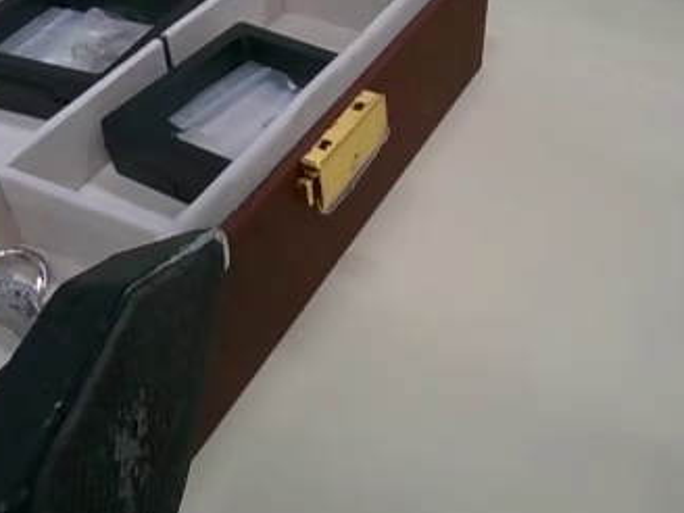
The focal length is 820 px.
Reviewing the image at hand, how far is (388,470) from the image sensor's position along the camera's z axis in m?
0.20

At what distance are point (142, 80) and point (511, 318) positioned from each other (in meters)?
0.14

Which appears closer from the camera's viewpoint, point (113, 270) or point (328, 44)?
point (113, 270)

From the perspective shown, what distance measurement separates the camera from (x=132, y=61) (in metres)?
0.27

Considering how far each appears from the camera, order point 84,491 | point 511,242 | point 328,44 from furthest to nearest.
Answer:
point 328,44
point 511,242
point 84,491

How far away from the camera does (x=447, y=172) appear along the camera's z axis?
26.8 centimetres

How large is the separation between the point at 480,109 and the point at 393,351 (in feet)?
0.36

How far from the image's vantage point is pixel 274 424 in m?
0.21

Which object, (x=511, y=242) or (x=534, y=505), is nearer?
(x=534, y=505)

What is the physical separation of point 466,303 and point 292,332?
4.8cm

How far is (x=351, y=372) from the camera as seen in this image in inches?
8.50

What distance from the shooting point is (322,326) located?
8.95 inches

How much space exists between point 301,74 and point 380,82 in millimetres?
63

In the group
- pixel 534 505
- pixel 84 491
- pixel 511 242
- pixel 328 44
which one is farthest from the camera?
pixel 328 44

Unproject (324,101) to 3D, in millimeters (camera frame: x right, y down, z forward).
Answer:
(-4, -40, 209)

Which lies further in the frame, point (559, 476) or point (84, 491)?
point (559, 476)

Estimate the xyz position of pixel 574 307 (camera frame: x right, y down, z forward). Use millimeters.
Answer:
(64, 14, 225)

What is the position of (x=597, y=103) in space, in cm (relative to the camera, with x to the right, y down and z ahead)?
(9.3, -5.6, 29.0)

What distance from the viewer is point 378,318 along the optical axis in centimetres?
22.7

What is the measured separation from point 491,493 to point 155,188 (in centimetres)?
13.8

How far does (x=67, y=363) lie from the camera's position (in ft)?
0.23

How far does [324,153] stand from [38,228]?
0.09 metres

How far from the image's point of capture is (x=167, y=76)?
0.901 feet
